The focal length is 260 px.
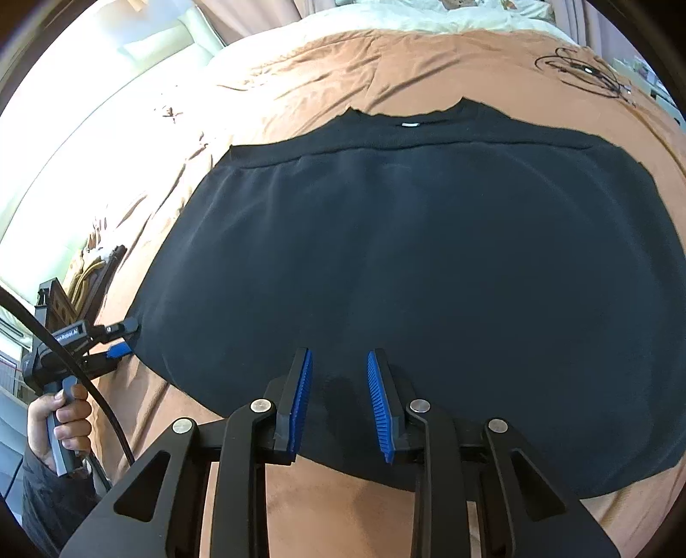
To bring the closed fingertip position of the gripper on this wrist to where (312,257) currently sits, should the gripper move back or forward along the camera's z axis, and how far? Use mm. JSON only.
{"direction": "forward", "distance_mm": 58}

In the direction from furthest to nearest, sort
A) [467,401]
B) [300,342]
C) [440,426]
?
[300,342], [467,401], [440,426]

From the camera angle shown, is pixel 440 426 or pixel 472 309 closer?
pixel 440 426

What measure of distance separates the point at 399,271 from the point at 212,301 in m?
0.15

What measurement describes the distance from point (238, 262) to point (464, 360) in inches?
7.09

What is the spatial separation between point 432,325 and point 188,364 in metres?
0.18

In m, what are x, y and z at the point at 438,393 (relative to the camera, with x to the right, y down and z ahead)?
(0.051, 0.056, 0.124)

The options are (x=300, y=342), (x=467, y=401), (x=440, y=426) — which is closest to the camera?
(x=440, y=426)

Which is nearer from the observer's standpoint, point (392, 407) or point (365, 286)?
point (392, 407)

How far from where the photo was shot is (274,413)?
77 mm

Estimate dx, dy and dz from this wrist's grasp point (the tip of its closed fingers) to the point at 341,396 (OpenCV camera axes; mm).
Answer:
(0, 25, 10)

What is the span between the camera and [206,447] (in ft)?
0.21

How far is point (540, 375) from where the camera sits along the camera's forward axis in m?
0.11

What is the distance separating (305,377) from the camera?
0.10 meters

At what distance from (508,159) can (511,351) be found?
15.0 cm

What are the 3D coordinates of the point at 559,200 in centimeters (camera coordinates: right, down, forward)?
(15.8, -6.1, 13.7)

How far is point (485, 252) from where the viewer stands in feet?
0.49

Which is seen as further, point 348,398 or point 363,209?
point 363,209

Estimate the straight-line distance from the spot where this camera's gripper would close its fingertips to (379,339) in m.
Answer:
0.03

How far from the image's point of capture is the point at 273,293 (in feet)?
0.61

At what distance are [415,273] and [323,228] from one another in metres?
0.08

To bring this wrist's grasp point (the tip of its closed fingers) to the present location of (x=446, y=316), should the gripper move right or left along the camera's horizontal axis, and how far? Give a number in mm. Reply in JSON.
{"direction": "right", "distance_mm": 60}

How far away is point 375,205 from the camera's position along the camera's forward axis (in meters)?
0.19

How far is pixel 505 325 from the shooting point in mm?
130

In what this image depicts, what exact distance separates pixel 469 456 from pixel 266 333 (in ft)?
0.47

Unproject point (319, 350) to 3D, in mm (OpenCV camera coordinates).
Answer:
(-12, 39, 158)

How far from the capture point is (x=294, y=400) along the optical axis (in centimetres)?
8.3
